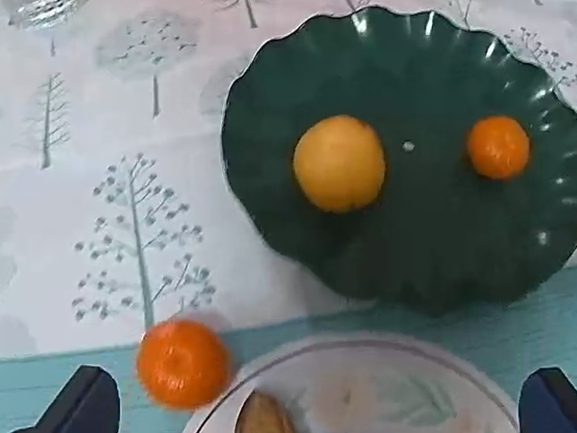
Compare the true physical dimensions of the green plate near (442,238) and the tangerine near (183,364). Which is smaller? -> The tangerine.
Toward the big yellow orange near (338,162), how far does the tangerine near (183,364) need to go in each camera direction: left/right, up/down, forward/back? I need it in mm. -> Right 75 mm; up 99 mm; forward 48 mm.
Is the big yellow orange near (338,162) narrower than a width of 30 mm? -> No.
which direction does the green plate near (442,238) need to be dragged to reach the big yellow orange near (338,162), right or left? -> Left.
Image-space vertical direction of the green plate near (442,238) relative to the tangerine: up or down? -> Up.
